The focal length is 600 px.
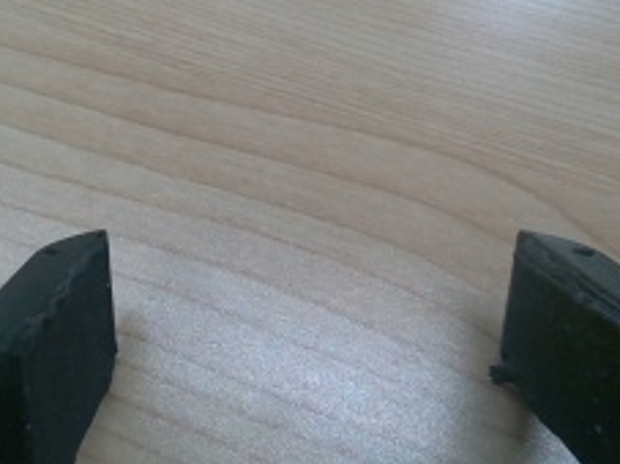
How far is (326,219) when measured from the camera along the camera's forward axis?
0.12 metres

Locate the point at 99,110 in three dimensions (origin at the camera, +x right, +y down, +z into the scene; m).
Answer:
(-0.048, -0.027, 0.131)

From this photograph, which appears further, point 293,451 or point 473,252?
point 473,252

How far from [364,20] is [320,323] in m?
0.08

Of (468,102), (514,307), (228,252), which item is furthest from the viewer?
(468,102)

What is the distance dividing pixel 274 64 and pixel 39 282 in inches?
3.41

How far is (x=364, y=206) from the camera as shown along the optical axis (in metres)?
0.12

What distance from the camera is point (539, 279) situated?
83 mm

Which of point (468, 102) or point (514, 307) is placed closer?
point (514, 307)

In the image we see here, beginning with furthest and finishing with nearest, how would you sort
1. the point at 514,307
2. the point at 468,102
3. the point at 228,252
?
the point at 468,102 > the point at 228,252 > the point at 514,307

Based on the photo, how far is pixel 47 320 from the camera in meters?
0.07

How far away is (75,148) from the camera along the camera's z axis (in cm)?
12.5

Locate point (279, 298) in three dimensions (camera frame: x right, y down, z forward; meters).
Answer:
(-0.006, 0.013, 0.112)

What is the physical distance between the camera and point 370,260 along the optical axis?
0.384 feet

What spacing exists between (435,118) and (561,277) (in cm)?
6.4

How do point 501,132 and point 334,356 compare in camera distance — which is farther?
point 501,132

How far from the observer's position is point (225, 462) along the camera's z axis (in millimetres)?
96

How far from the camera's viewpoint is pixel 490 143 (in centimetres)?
13.4

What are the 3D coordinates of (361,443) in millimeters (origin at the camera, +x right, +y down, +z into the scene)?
(8, 35, 100)

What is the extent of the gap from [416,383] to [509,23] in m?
0.10

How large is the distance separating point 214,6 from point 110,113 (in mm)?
41

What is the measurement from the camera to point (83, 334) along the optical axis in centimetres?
7.7
